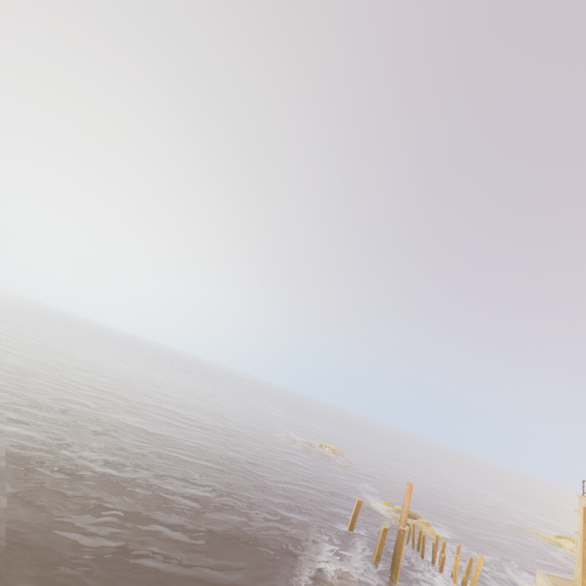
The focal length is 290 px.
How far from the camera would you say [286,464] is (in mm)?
38281

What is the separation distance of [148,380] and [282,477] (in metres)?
50.2

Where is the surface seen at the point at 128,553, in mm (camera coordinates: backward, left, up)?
(-13641, 7652, -12127)

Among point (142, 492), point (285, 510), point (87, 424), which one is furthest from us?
point (87, 424)

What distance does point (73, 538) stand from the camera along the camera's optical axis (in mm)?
13367

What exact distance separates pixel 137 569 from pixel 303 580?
8.49 m

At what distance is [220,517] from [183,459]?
9842 mm

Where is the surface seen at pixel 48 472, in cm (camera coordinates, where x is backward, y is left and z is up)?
(-1791, 1497, -1094)

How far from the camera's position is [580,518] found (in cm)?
1791

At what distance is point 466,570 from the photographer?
19.8 m

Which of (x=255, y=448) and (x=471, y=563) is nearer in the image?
(x=471, y=563)

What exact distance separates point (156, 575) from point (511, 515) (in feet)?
245

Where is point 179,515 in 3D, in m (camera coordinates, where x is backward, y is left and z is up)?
(-18.20, 7.08, -13.79)

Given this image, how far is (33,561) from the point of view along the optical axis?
11.5 metres

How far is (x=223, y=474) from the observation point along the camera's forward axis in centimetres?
2734

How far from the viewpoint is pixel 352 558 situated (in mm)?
20328

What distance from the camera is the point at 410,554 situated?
24234 mm

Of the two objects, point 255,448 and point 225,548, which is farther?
point 255,448

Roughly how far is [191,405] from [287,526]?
4085 centimetres

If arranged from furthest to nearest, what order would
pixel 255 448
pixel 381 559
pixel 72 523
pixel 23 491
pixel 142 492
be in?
pixel 255 448, pixel 381 559, pixel 142 492, pixel 23 491, pixel 72 523

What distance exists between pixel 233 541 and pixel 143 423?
2212 centimetres

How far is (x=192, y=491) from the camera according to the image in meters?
22.0

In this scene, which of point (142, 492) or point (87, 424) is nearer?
point (142, 492)
